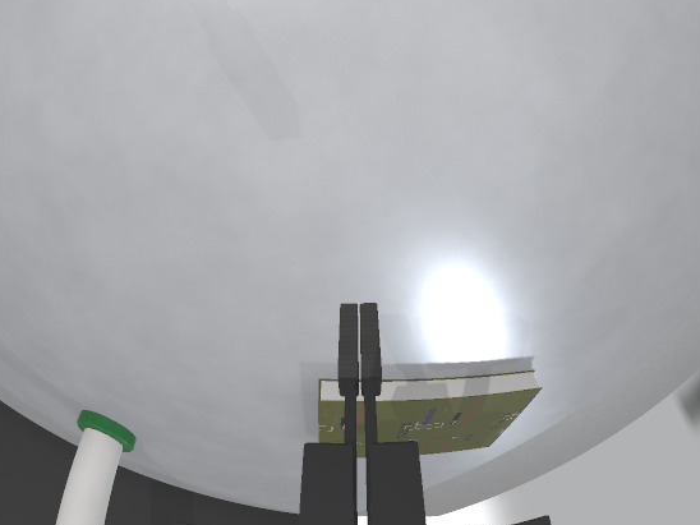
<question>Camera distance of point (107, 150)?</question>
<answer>5 inches</answer>
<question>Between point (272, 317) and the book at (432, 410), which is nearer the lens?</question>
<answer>point (272, 317)</answer>
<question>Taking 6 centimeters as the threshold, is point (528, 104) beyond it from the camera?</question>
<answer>yes</answer>
